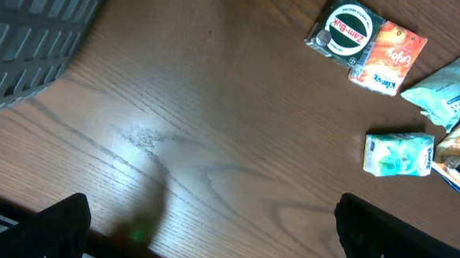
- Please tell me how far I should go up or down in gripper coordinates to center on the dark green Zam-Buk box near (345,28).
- up 3.8 cm
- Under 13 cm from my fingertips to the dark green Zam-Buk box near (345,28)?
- no
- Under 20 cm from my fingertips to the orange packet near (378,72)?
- no
